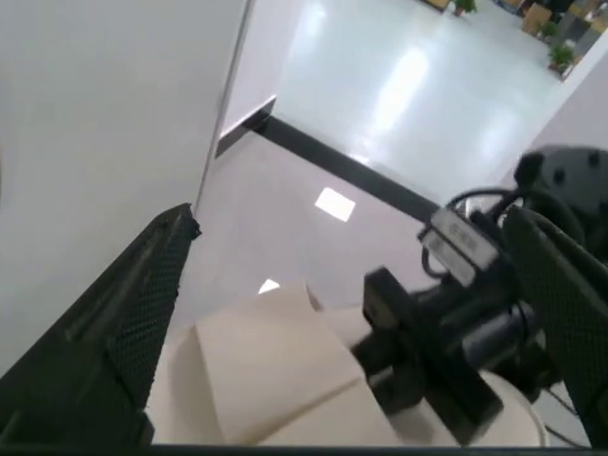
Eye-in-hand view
depth at the point at x=274, y=413 (inches): 7.8
the point at x=602, y=119 → the point at x=573, y=98 length (inches): 3.6
camera depth of the point at x=397, y=357 (inches): 9.4
real distance the point at x=274, y=413 to the point at x=602, y=110 (inches): 47.3
